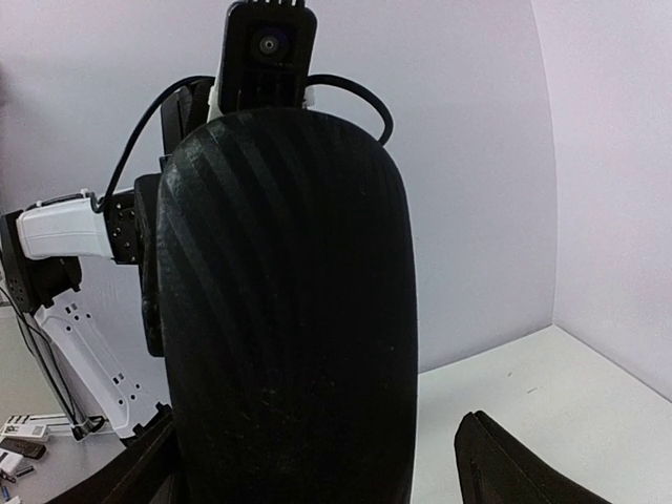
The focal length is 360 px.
What's the depth to point (305, 330) in millimetres?
71 mm
What's the distance to point (156, 114) from the camera position in millimetres?
479 mm
From where the camera stands, is point (574, 303) or point (128, 213) closer?
point (128, 213)
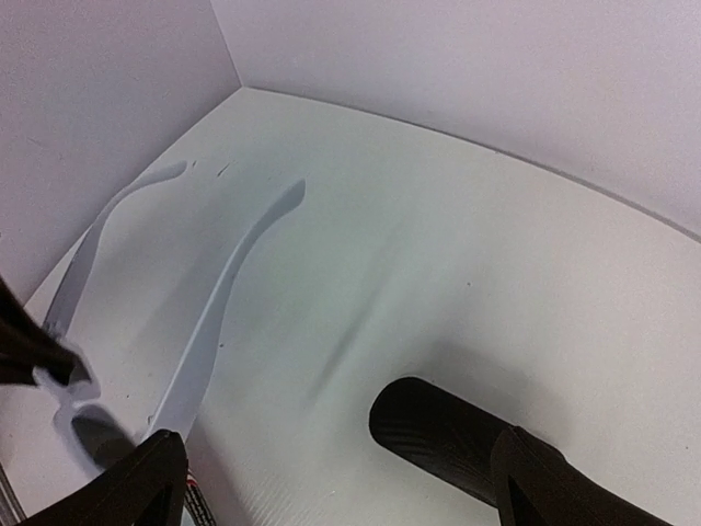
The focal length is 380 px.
What's the depth to point (177, 510) in millimetres?
88 mm
What's the distance to point (363, 78) from the camera position in millimetres?
495 mm
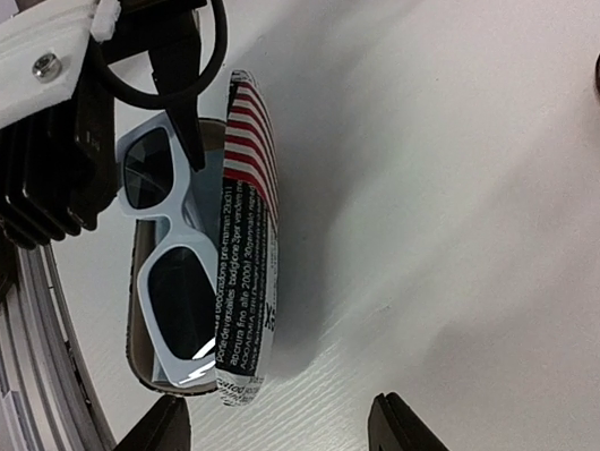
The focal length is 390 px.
What's the depth to point (506, 2) in millimetres?
195 mm
What's the distance to point (459, 237) from the camera position in millimetres?
170 mm
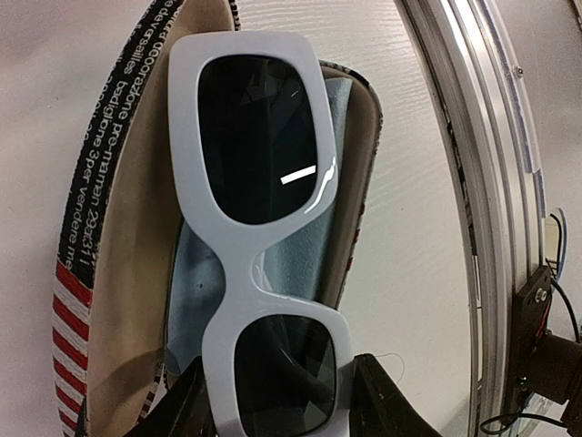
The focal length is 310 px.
What's the depth to point (455, 290) in millimetres?
189 mm
What's the distance to point (301, 313) from the camera position in millimetres?
81 mm
